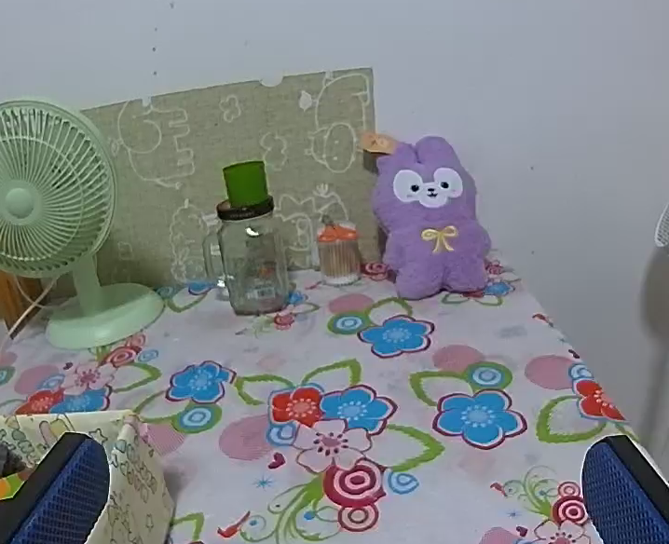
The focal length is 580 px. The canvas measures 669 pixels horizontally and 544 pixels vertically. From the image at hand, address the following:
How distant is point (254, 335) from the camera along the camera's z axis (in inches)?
26.46

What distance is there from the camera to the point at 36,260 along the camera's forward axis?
2.008 feet

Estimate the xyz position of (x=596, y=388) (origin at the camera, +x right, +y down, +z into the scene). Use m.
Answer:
(0.244, 0.109, 0.488)

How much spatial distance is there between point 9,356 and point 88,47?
0.45 m

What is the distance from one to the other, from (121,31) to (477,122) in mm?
524

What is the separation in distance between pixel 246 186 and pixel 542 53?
0.46m

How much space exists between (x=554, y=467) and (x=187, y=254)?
61.8cm

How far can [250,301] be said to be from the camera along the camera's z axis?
28.39 inches

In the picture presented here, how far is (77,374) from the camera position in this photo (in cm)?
62.2

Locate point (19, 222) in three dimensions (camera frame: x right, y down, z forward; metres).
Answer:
(-0.353, -0.056, 0.573)

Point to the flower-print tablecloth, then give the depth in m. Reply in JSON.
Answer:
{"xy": [396, 533], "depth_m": 0.369}

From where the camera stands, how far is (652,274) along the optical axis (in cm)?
87.9

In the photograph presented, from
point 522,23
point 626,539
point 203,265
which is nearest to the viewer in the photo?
point 626,539

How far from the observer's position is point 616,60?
0.75 m

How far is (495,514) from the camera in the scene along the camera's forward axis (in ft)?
1.22

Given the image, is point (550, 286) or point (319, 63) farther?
point (550, 286)

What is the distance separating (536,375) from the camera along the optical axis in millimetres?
526
